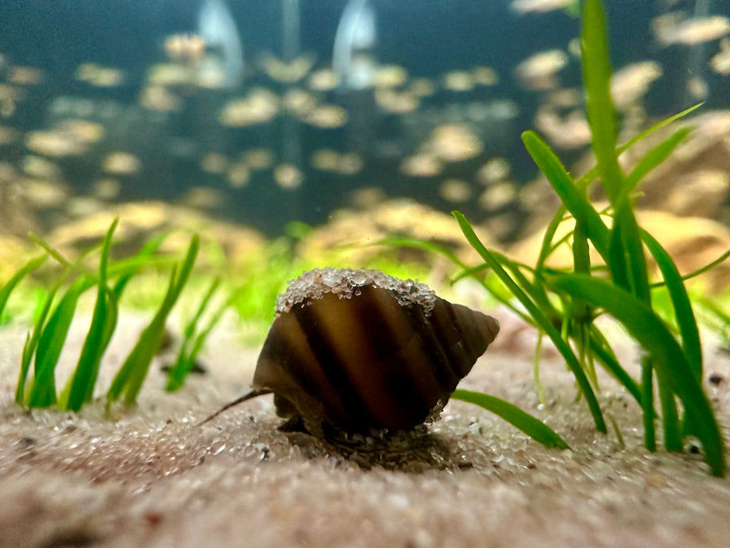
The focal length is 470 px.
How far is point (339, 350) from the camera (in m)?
0.058
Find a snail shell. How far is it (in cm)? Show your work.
Pixel: (366, 350)
Opposite edges: (258, 359), (495, 336)
Apparent span = √((495 - 258)² + (359 - 336)²) = 238 px
Actual span ≈ 2.9 cm
Distance from the camera = focal length × actual span / apparent span = 470 × 2.9 / 238 = 5.7 cm
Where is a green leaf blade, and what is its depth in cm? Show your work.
Pixel: (658, 352)
Opposite edges: (578, 274), (724, 474)
Apparent span = √((724 - 578)² + (474 - 274)²) = 248 px
Actual span ≈ 2.7 cm
Distance from the camera = focal length × actual span / apparent span = 470 × 2.7 / 248 = 5.1 cm
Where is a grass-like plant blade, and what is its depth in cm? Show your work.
Pixel: (537, 319)
Opposite edges: (456, 211), (606, 430)
Apparent span = √((606 - 456)² + (430 - 211)²) = 265 px
Actual span ≈ 3.5 cm
Distance from the camera = focal length × actual span / apparent span = 470 × 3.5 / 265 = 6.2 cm
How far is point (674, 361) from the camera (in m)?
0.051
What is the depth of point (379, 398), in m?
0.059
